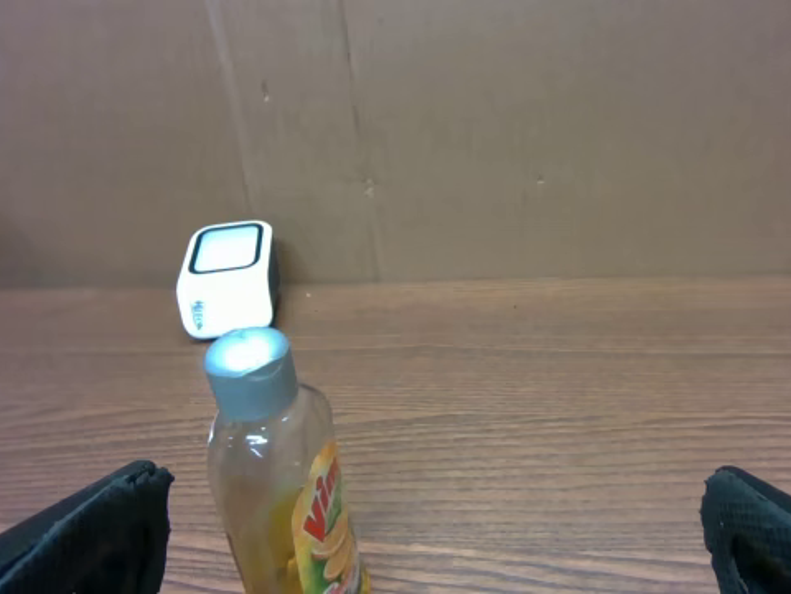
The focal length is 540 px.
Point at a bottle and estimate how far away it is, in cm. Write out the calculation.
Pixel: (276, 477)
Edge pixels: (209, 482), (335, 454)
Apparent span = √((335 - 209)² + (482 - 454)²) = 129 px
Physical span ≈ 4.8 cm
Distance = focal length · physical span / apparent span = 540 · 4.8 / 129 = 20.1 cm
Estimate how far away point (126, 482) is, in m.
0.080
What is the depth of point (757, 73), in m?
0.515
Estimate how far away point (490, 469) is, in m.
0.357
